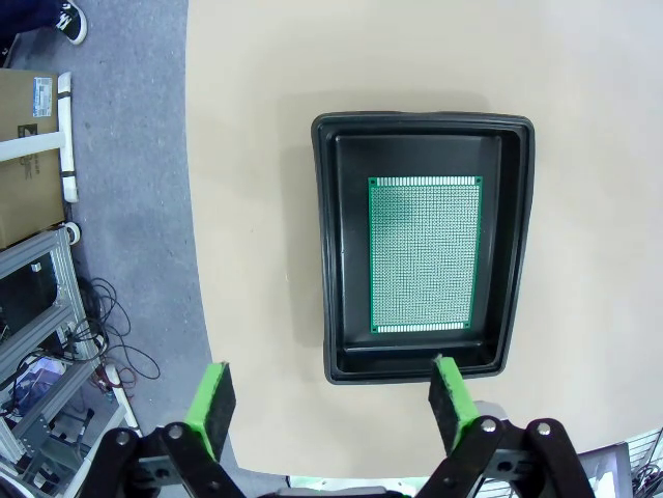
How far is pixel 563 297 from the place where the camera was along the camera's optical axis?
26.9 centimetres

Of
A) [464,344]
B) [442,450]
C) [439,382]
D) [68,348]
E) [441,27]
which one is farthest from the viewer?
[68,348]

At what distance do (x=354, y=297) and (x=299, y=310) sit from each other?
0.044 meters

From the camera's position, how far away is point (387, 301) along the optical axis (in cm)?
27.5

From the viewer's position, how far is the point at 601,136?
0.221 m

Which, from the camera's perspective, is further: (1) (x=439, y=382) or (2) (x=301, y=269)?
(2) (x=301, y=269)

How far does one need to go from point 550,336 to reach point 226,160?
11.81 inches

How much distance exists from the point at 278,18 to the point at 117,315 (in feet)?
4.762

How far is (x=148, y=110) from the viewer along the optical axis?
1.032 meters

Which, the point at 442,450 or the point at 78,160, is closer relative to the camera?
the point at 442,450

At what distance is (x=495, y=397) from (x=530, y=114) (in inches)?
9.72

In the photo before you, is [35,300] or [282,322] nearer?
[282,322]

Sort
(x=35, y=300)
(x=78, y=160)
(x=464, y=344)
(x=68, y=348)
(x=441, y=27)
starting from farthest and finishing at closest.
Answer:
(x=68, y=348) → (x=78, y=160) → (x=35, y=300) → (x=464, y=344) → (x=441, y=27)

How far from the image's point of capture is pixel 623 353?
0.945 ft

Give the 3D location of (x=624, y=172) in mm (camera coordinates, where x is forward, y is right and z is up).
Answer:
(229, 235, 65)

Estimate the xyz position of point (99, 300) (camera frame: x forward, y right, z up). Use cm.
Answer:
(130.4, -94.3, -19.0)

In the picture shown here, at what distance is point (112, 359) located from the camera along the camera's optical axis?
1419 millimetres

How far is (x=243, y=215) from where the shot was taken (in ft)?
0.846

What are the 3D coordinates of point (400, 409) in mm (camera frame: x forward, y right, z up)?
(314, 62, -141)

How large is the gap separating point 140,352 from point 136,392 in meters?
0.271

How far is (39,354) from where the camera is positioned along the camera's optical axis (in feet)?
3.912

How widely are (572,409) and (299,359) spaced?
11.55 inches

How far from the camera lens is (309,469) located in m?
0.351
